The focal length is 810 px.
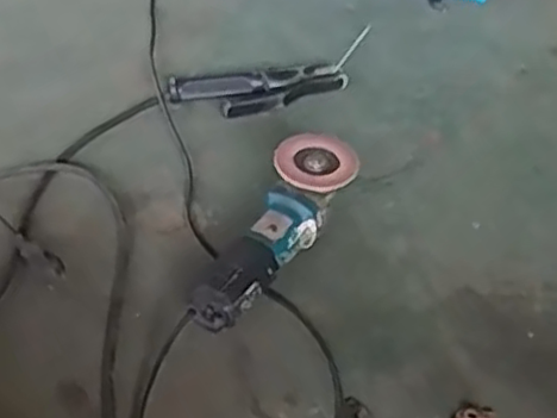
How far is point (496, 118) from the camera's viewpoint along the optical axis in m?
1.19

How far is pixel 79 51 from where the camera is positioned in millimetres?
1193

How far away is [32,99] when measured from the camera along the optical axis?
3.736ft

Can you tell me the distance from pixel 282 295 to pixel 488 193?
349 mm

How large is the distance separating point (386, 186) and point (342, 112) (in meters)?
0.15

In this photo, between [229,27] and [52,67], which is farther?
[229,27]

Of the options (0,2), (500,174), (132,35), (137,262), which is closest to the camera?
(137,262)

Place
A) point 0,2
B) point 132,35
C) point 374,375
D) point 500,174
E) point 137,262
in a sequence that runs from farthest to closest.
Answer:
point 0,2 → point 132,35 → point 500,174 → point 137,262 → point 374,375

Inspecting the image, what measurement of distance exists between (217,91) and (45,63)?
0.841 feet

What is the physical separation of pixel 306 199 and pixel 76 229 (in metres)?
0.28

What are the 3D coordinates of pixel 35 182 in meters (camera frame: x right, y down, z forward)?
(-0.311, -0.033, 1.033)

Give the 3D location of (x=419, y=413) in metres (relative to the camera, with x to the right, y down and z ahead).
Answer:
(0.143, 0.207, 0.813)

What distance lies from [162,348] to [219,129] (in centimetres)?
38.4

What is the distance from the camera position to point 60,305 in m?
0.88

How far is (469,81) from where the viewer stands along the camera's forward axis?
1.26 meters

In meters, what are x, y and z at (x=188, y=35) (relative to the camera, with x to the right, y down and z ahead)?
(-0.141, -0.273, 1.274)

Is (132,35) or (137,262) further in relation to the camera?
(132,35)

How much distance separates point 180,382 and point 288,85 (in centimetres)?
52.2

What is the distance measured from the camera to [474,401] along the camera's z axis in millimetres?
827

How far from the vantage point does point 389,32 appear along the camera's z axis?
131.4 centimetres

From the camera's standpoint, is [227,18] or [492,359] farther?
[227,18]

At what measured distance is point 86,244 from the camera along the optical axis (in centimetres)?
94.1

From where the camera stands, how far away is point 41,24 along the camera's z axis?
4.150 feet
